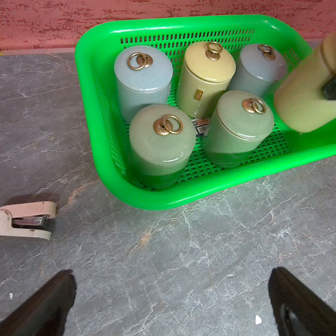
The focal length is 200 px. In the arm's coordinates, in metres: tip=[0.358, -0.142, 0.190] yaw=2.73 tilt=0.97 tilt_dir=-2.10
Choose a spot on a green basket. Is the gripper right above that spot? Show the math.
Green basket: at (85, 103)
Going straight down, the gripper lands at: (148, 278)
Gap right in the picture ≈ -0.084 m
Gap up in the picture ≈ 0.164 m
Picture right, in the arm's axes = (cos(yaw), sin(yaw)) = (cos(2.73), sin(2.73)) = (-0.916, 0.400)
Picture up, in the arm's axes = (-sin(yaw), cos(yaw)) = (-0.400, -0.916)
Move = gap right × picture right + gap up × picture up = -0.084 × (-0.916, 0.400) + 0.164 × (-0.400, -0.916) = (0.011, -0.184) m
Target = tip + move = (0.358, -0.142) + (0.011, -0.184) = (0.369, -0.326) m
Length of the move = √(0.011² + (-0.184)²) = 0.184 m
Lined up (within 0.02 m)? 0.184 ≥ 0.02, so no
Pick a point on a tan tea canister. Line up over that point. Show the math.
Tan tea canister: at (301, 99)
Going straight down, the gripper lands at: (148, 278)
Gap right in the picture ≈ 0.172 m
Gap up in the picture ≈ 0.182 m
Picture right, in the arm's axes = (cos(yaw), sin(yaw)) = (cos(2.73), sin(2.73)) = (-0.916, 0.400)
Picture up, in the arm's axes = (-sin(yaw), cos(yaw)) = (-0.400, -0.916)
Move = gap right × picture right + gap up × picture up = 0.172 × (-0.916, 0.400) + 0.182 × (-0.400, -0.916) = (-0.230, -0.098) m
Target = tip + move = (0.358, -0.142) + (-0.230, -0.098) = (0.128, -0.240) m
Length of the move = √((-0.230)² + (-0.098)²) = 0.250 m
Lined up to begin with (within 0.02 m)? 0.250 ≥ 0.02, so no
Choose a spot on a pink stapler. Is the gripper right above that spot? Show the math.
Pink stapler: at (19, 222)
Going straight down, the gripper lands at: (148, 278)
Gap right in the picture ≈ -0.154 m
Gap up in the picture ≈ 0.056 m
Picture right, in the arm's axes = (cos(yaw), sin(yaw)) = (cos(2.73), sin(2.73)) = (-0.916, 0.400)
Picture up, in the arm's axes = (-sin(yaw), cos(yaw)) = (-0.400, -0.916)
Move = gap right × picture right + gap up × picture up = -0.154 × (-0.916, 0.400) + 0.056 × (-0.400, -0.916) = (0.119, -0.113) m
Target = tip + move = (0.358, -0.142) + (0.119, -0.113) = (0.477, -0.255) m
Length of the move = √(0.119² + (-0.113)²) = 0.164 m
Lined up (within 0.02 m)? 0.164 ≥ 0.02, so no
